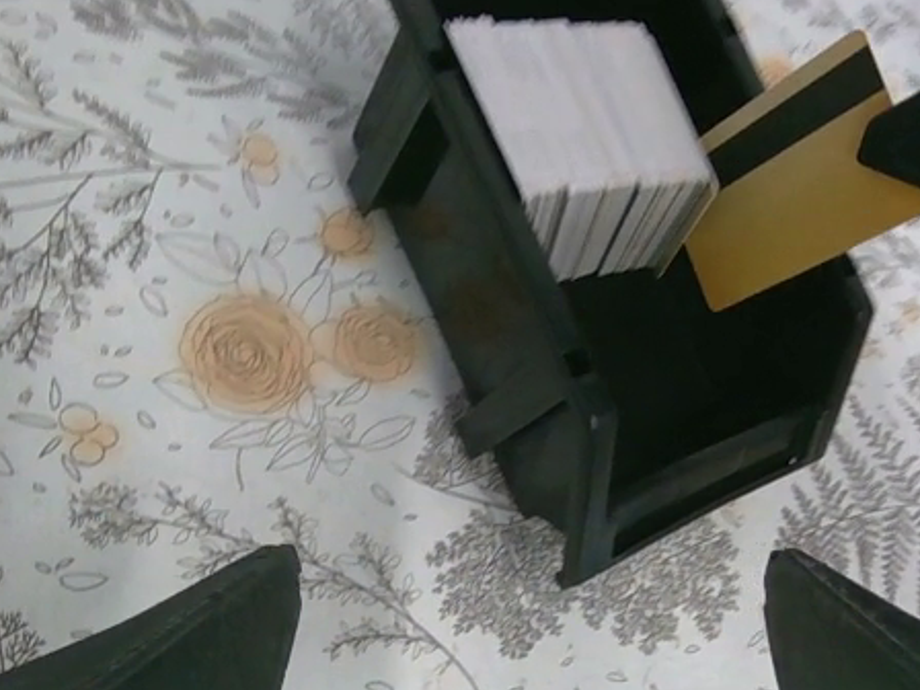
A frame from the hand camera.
[request] Would the part of the black box at (654, 401) be in the half of this photo touching the neighbouring image if the neighbour went on the left?
[reply] No
[request] Is a right pan the correct fix for the gold card at (806, 202) being off-centre?
[reply] Yes
